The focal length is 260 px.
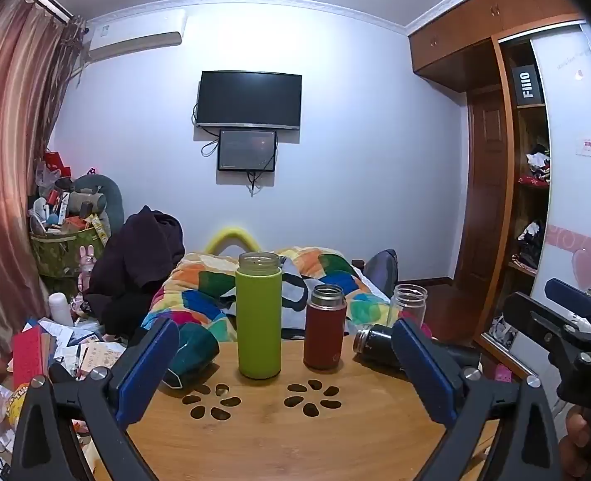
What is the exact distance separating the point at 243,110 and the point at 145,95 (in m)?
0.804

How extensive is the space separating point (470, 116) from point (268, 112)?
202.1 cm

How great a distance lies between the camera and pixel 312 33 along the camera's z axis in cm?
158.6

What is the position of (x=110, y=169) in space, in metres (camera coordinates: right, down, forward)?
(-1.402, -0.556, 1.526)

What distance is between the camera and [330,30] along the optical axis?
1.601 metres

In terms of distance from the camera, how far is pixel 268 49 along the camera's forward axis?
5.127ft

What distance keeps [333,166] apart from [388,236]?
77.8cm

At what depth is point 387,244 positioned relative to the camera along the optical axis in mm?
2142

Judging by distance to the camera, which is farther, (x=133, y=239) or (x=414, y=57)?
(x=414, y=57)

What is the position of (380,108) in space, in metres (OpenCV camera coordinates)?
(0.712, -1.097, 1.845)

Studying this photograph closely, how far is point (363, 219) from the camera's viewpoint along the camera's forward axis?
2.040 metres

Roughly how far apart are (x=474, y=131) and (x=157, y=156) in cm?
284.0

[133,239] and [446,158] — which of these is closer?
[133,239]

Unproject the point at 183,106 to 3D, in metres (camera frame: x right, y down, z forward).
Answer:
(-0.805, -0.982, 1.554)

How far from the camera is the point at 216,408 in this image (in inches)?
10.32

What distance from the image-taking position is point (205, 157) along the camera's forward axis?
66.30 inches

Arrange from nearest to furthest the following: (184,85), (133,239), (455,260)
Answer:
(133,239) → (184,85) → (455,260)

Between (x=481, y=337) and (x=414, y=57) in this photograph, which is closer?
(x=481, y=337)

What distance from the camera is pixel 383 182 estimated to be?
1.998 meters

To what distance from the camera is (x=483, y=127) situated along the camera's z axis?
1.792m

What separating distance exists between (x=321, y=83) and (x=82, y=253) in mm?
1930

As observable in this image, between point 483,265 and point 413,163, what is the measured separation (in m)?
1.159

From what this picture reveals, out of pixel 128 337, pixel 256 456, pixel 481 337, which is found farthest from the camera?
pixel 481 337
